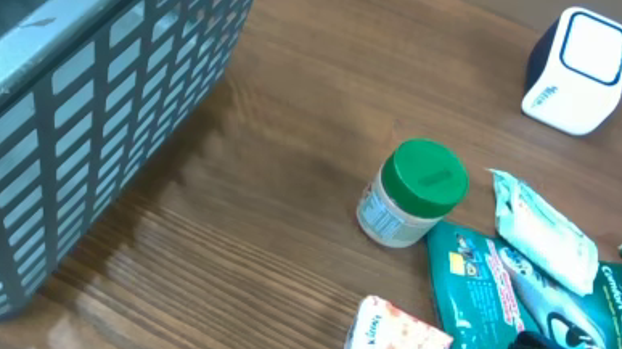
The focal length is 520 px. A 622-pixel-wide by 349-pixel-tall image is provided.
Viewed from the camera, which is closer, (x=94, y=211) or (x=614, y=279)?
(x=94, y=211)

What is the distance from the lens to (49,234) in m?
0.29

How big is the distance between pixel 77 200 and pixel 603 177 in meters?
0.58

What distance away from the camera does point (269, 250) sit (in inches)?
17.62

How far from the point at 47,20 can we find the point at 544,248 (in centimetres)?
46.4

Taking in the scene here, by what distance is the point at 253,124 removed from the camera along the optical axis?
1.705 feet

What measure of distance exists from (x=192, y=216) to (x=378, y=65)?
308 millimetres

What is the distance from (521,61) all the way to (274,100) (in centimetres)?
35.9

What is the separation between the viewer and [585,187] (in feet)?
2.02

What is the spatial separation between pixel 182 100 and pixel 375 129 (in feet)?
0.80

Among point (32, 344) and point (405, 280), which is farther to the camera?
point (405, 280)

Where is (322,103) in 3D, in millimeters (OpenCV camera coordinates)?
(10, -76, 565)

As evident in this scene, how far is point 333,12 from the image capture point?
662mm

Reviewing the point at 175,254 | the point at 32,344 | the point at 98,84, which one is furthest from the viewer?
the point at 175,254

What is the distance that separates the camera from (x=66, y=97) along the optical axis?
0.19 meters

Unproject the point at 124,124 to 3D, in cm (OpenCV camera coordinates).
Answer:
(-10.8, -2.9, 29.0)

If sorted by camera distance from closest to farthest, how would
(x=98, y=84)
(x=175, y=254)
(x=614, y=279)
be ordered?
(x=98, y=84) → (x=175, y=254) → (x=614, y=279)

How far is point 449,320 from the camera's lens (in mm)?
446

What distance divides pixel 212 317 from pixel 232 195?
114 millimetres

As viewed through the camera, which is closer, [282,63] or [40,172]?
[40,172]

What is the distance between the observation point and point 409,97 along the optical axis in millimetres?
614

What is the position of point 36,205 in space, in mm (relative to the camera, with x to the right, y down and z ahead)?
(-133, 15, 236)

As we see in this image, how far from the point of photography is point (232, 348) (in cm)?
39.1
